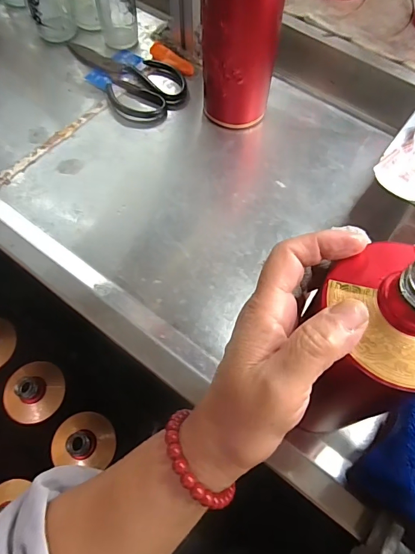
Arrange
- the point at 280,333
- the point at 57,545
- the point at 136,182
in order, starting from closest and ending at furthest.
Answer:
the point at 280,333, the point at 57,545, the point at 136,182

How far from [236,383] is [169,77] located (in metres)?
0.499

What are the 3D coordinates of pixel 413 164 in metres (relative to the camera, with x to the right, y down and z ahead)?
(0.214, -0.117, 0.411)

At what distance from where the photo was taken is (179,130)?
516 millimetres

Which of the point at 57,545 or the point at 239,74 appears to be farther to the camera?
the point at 239,74

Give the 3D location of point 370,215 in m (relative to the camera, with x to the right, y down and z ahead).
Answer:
(0.193, -0.072, 0.468)

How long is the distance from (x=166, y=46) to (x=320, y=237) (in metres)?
0.501

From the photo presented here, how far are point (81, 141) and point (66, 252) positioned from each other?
0.165 m

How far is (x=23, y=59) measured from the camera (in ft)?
1.887

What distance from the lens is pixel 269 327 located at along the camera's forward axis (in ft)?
0.653

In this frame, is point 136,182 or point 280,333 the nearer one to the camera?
point 280,333

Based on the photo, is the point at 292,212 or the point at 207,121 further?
the point at 207,121

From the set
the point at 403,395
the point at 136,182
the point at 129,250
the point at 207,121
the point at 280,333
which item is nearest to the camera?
the point at 280,333

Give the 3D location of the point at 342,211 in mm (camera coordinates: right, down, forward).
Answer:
(154, -75, 451)

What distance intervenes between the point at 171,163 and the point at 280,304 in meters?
0.334

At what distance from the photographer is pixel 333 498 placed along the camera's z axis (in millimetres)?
342

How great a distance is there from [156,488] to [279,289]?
123 millimetres

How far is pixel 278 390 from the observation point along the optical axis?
0.179 meters

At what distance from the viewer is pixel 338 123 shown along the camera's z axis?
52.2 centimetres

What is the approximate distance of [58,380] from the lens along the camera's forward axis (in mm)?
528

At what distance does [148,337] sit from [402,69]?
0.474 meters

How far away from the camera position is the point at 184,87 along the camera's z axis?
548 mm

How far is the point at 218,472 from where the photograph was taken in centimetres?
20.2
